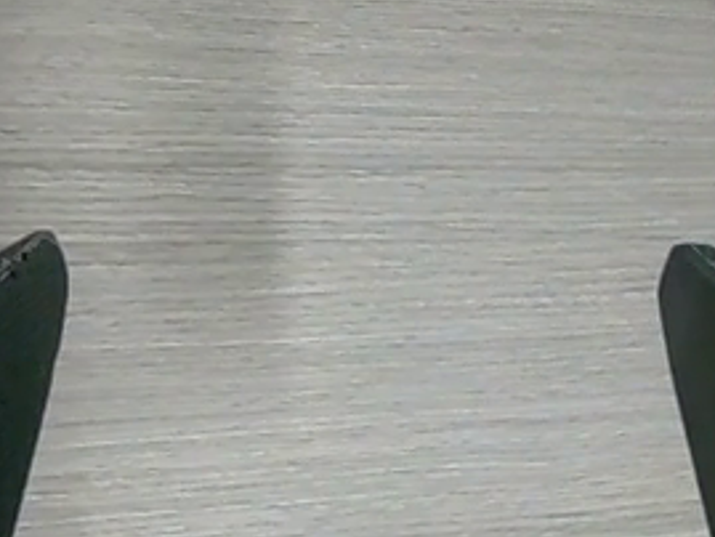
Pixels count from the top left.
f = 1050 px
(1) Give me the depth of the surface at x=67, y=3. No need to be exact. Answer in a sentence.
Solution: It's roughly 33 centimeters from the lens.
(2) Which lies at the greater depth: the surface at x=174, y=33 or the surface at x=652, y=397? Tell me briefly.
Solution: The surface at x=652, y=397, by depth.
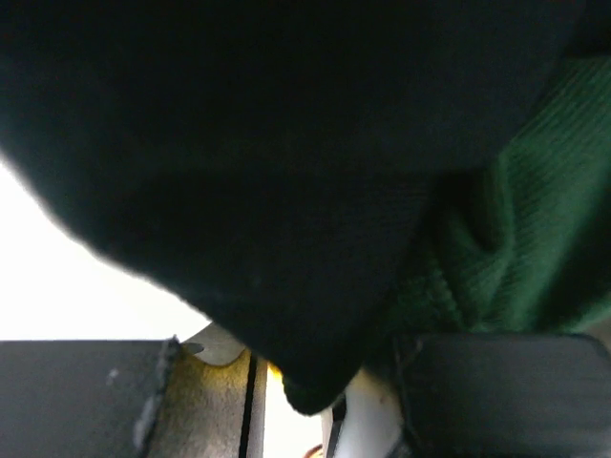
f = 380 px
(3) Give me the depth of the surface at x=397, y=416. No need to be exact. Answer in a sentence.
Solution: It's roughly 4 centimeters from the lens.
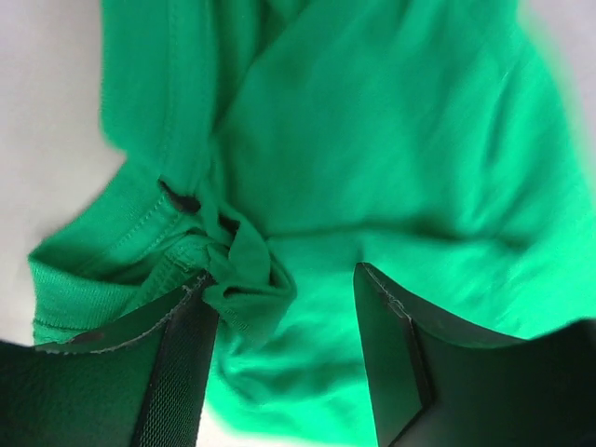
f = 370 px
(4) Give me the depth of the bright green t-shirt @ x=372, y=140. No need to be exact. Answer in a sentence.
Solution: It's roughly 13 centimeters from the lens.
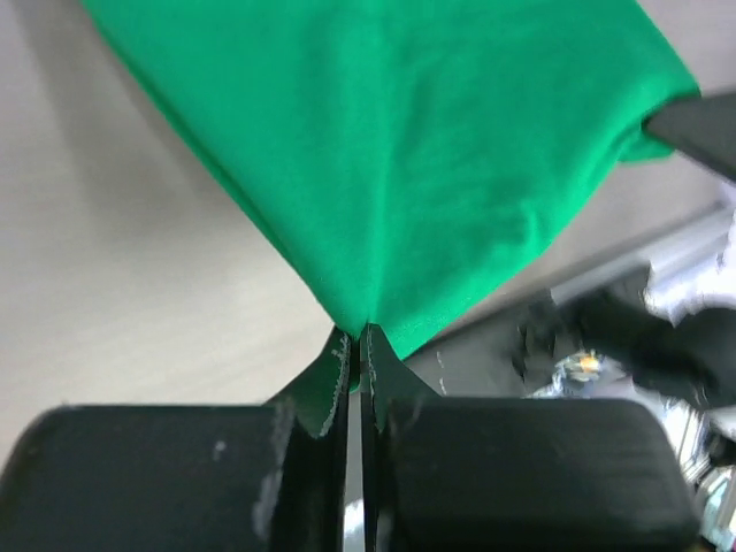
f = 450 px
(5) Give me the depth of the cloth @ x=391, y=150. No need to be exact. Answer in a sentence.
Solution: It's roughly 20 centimeters from the lens.
